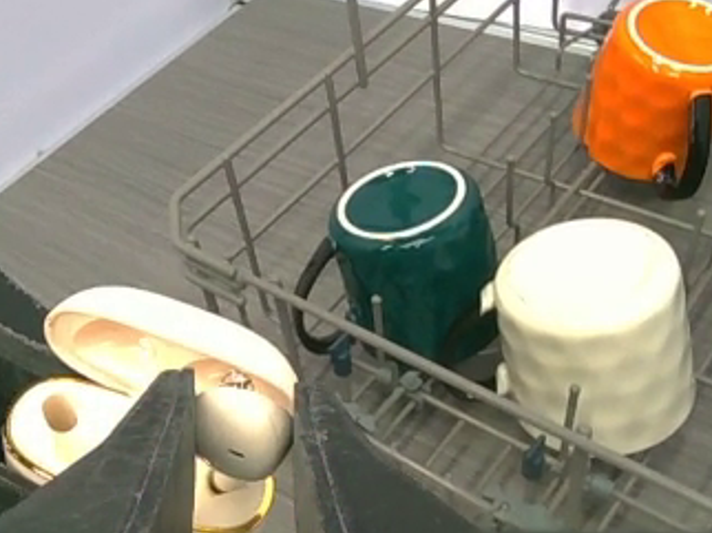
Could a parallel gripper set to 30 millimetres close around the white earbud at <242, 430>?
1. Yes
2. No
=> 1
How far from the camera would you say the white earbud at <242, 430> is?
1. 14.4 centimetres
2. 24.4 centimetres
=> 1
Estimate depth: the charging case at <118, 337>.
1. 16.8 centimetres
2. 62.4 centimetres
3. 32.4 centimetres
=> 1
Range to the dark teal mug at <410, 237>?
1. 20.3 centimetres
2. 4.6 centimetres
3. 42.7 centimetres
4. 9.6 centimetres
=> 3
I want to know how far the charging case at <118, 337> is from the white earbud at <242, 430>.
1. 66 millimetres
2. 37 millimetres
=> 2
